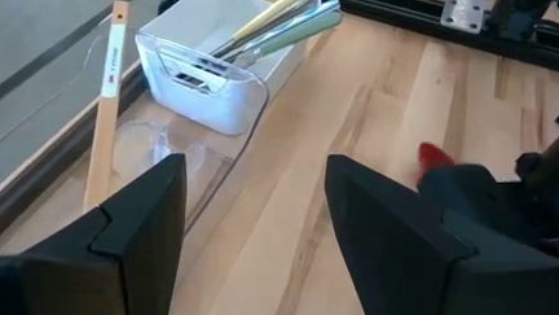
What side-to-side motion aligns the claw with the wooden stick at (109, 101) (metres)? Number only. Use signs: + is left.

0.104

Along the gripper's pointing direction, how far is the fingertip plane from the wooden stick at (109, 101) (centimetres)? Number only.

23.3

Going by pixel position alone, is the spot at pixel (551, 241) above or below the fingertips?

below

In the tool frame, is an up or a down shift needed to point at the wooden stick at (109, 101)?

down

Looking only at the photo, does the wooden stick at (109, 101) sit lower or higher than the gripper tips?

higher

